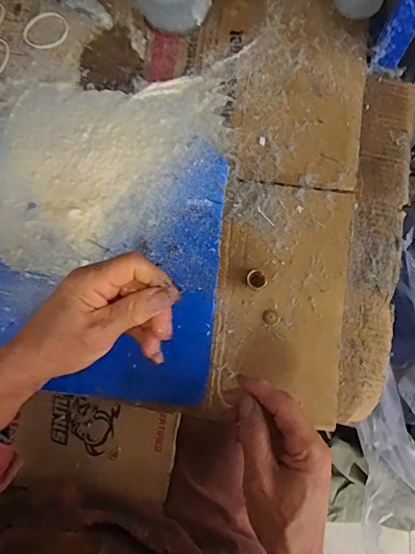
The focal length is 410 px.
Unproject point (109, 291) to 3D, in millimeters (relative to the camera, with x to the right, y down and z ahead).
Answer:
(-75, 11, 311)

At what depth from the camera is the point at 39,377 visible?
312mm

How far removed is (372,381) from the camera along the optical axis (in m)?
0.40

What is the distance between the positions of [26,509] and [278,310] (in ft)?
1.12

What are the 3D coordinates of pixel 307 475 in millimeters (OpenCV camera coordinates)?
(73, 144, 298)

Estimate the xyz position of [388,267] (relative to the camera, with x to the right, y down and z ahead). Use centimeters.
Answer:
(18.8, -0.9, 42.4)

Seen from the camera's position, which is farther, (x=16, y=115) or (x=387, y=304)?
(x=16, y=115)

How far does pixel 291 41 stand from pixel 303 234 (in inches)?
8.79

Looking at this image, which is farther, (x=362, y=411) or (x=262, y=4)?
(x=262, y=4)

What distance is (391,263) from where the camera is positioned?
425 mm

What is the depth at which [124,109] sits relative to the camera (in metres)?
0.46

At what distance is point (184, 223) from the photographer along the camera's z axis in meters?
0.43

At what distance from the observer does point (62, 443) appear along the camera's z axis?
499 millimetres

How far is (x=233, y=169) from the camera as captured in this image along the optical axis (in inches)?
17.14

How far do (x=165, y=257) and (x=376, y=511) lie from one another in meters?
0.55

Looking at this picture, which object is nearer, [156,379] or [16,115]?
[156,379]

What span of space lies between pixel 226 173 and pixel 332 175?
11.2cm

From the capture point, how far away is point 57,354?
11.85 inches

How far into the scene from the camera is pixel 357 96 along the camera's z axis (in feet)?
1.46

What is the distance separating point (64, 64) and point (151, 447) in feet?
1.52

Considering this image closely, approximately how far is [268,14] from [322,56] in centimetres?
8.1
